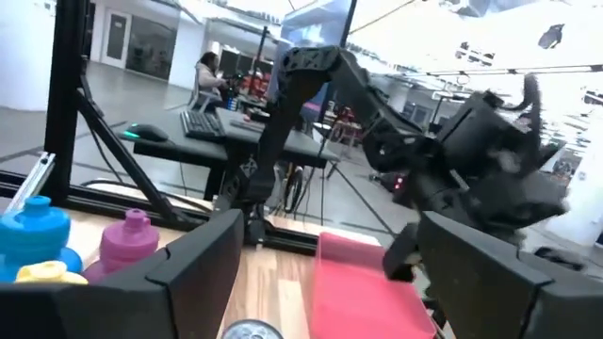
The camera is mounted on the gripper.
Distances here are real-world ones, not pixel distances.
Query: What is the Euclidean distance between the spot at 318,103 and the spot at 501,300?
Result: About 37.2 inches apart.
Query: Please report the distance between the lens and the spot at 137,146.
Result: Approximately 37.6 inches.
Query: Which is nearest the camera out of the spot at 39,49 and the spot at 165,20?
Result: Should be the spot at 39,49.
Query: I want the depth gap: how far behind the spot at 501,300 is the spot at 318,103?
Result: 35.9 inches farther.
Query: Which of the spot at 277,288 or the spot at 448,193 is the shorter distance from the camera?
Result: That would be the spot at 448,193.
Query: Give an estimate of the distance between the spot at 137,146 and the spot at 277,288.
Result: Approximately 26.9 inches.
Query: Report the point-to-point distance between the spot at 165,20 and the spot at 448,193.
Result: Roughly 218.7 inches in a straight line.
